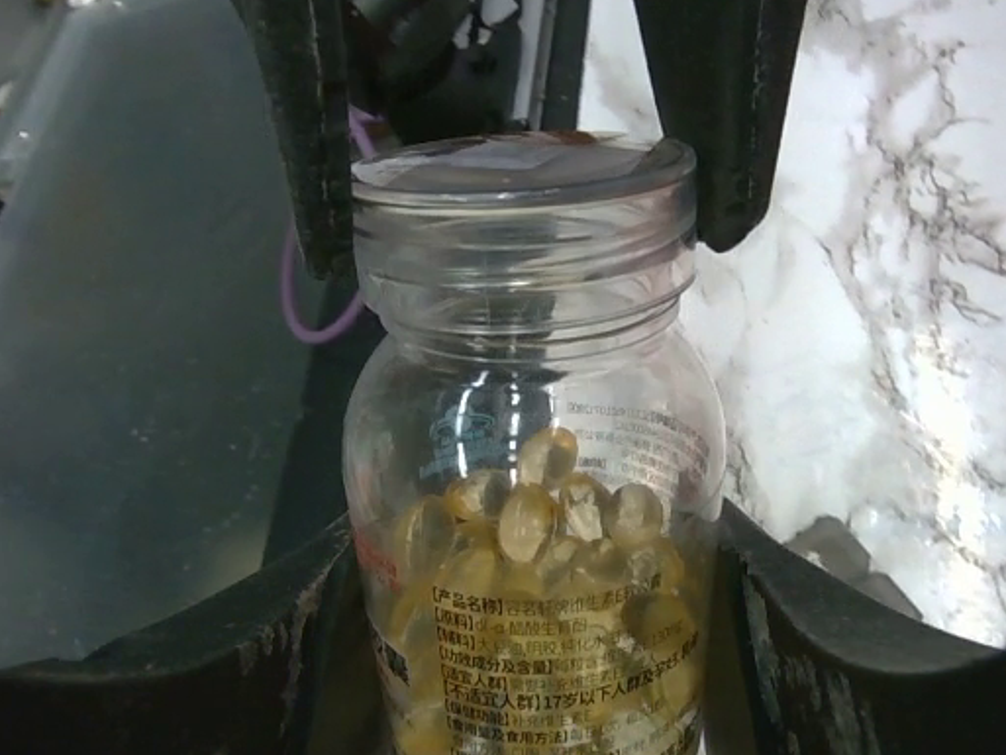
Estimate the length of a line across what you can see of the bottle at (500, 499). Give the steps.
Physical span ≈ 4.8 cm
Edges: (350, 499), (720, 499)
Apparent span = 720 - 350 = 370 px
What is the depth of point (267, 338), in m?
0.495
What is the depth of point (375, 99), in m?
0.432
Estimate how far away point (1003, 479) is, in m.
0.318
